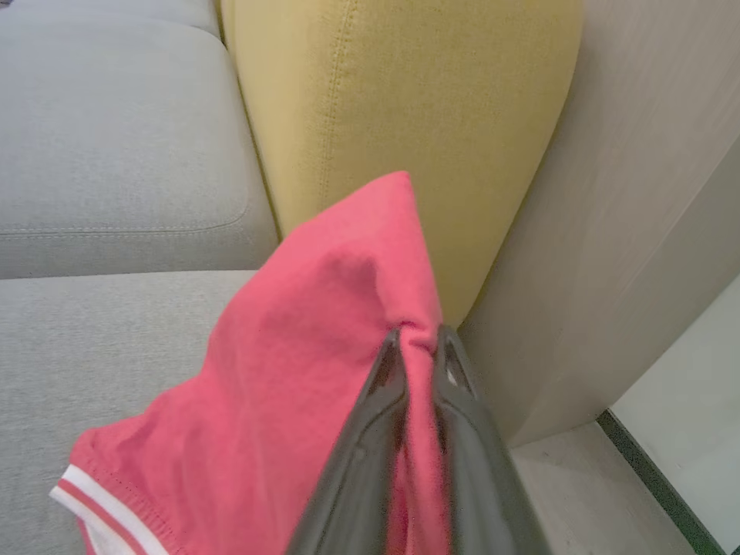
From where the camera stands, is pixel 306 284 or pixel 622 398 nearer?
pixel 306 284

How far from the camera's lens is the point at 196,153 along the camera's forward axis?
1.794ft

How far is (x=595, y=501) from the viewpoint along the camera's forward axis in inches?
25.16

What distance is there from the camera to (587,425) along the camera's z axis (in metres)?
0.762

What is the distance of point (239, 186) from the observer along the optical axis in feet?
1.753

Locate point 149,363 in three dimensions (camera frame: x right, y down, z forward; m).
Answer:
(-0.141, 0.056, 0.256)

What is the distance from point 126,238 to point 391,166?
287 millimetres

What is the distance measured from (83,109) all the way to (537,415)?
2.610ft

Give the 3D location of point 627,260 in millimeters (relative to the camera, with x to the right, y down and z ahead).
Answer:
(286, -20, 394)

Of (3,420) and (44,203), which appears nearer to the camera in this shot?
(3,420)

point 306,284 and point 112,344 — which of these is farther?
point 112,344

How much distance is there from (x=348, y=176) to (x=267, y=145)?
0.198 m

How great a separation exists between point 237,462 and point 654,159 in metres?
0.445

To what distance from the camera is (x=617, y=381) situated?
2.051 ft

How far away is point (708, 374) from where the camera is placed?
1.805ft

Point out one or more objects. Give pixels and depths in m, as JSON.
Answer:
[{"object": "yellow cushion", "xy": [400, 92], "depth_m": 0.374}]

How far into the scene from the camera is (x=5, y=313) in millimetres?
274

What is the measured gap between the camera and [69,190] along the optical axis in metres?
0.432
